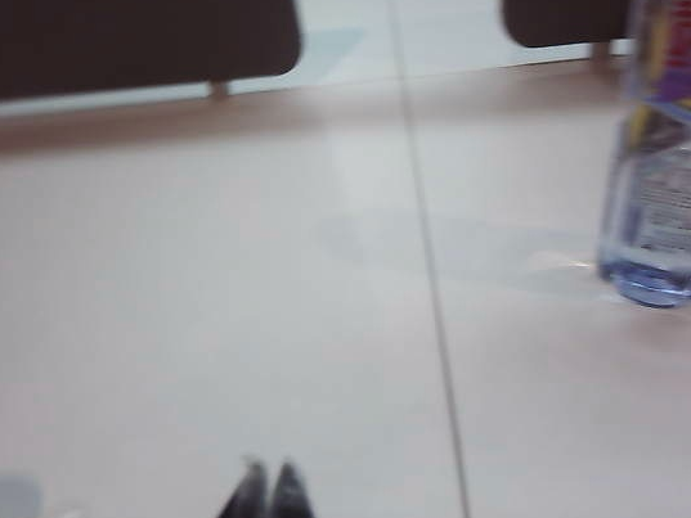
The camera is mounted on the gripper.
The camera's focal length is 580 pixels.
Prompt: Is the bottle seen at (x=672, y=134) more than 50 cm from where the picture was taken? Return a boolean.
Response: False

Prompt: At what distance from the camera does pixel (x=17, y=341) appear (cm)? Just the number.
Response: 36.4

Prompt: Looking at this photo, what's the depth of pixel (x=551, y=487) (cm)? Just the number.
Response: 26.0

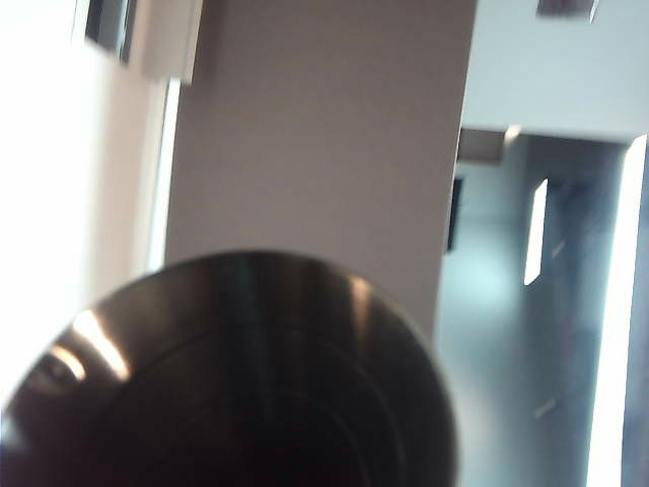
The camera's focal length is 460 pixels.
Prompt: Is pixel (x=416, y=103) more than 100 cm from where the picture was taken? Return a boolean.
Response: False

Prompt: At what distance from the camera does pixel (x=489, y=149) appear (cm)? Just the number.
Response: 228.4

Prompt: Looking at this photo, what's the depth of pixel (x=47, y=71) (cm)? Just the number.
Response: 37.6

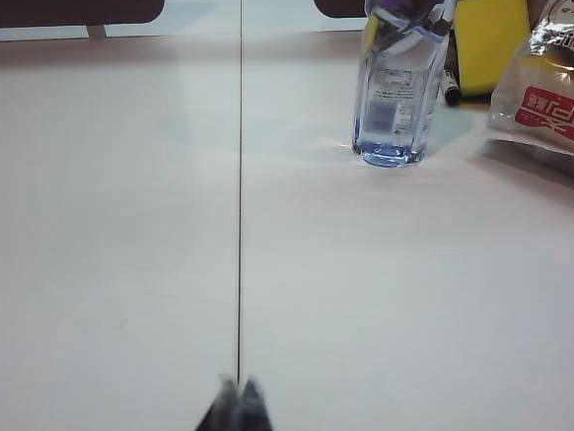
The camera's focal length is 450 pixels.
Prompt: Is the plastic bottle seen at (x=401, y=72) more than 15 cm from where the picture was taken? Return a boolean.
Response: True

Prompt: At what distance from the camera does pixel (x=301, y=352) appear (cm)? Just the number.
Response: 23.3

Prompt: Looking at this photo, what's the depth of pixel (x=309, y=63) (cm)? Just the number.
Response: 55.6

